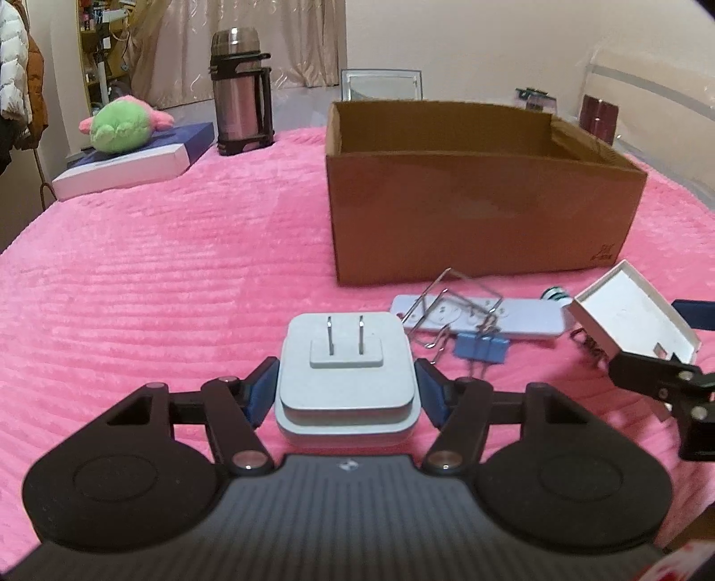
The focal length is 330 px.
Do you think pixel <199, 406> or pixel <265, 10> is closer to the camera?
=> pixel <199, 406>
Do you think pixel <441, 87> or pixel <84, 209> is closer to the camera?
=> pixel <84, 209>
Do you think pixel <558, 92> or pixel <313, 49> is closer to the camera?
=> pixel <558, 92>
